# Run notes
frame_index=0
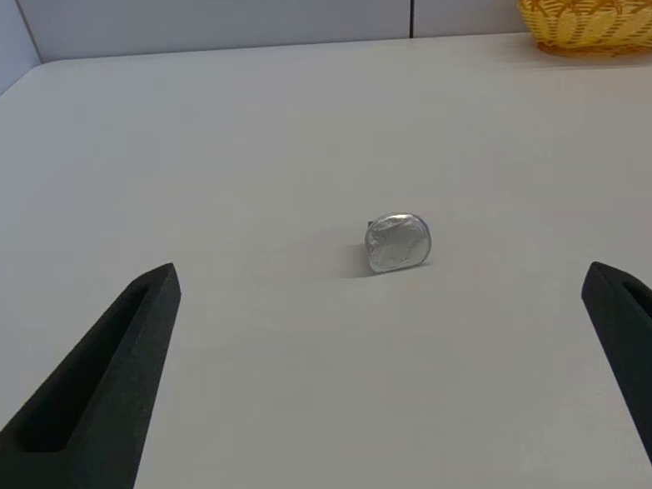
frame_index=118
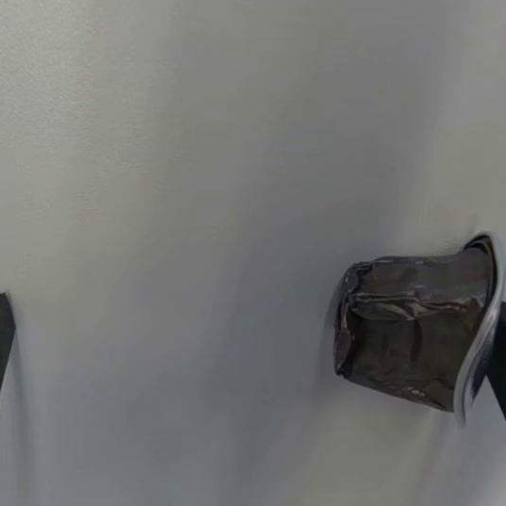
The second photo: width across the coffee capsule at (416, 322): 30 mm
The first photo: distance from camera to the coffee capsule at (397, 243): 282 mm
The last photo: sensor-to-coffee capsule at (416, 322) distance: 107 mm
